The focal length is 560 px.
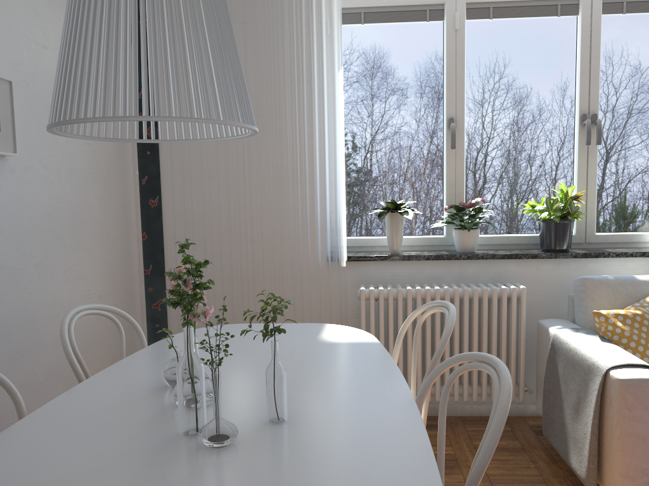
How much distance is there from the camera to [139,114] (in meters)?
3.17

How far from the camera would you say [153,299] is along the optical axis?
3.29 m

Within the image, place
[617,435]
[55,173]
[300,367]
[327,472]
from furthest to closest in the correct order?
[55,173], [617,435], [300,367], [327,472]

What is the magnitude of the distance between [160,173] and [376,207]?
48.4 inches

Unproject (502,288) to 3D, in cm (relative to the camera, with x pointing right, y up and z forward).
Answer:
(93, -19, 293)

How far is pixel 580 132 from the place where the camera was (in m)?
3.25

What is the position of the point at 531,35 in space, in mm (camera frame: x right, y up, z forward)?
(1195, 1259, 3245)

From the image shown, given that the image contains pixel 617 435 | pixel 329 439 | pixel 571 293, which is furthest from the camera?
pixel 571 293

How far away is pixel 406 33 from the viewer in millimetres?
3285

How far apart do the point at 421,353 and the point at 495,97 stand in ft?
5.10

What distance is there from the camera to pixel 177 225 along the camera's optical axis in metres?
3.14

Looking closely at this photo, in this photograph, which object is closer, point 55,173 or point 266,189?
point 55,173

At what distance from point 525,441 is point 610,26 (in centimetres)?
237

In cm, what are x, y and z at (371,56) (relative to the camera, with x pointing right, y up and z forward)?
(27, 116, 331)

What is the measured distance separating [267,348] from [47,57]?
1.55 m

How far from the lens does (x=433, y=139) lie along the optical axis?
131 inches

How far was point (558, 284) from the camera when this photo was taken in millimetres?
3131

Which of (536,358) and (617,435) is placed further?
(536,358)

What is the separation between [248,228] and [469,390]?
1.50 m

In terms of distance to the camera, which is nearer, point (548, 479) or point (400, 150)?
point (548, 479)

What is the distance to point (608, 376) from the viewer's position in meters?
2.12

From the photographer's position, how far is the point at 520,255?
3.09 meters

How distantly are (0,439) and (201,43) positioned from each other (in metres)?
2.40
